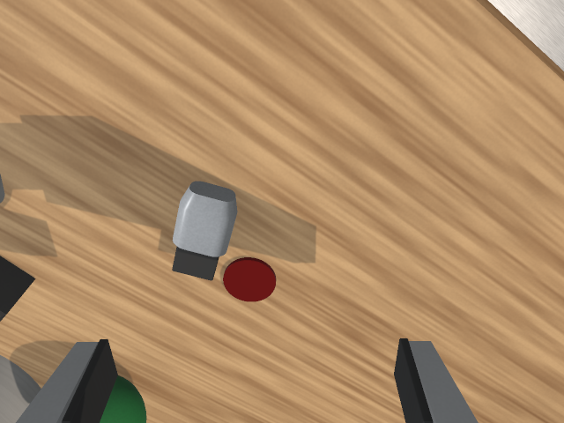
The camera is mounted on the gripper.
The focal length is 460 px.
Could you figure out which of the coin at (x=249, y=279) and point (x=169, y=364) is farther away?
point (x=169, y=364)
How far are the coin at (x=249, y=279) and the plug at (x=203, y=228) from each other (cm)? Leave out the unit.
3.1
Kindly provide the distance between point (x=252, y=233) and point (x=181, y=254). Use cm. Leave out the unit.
2.5
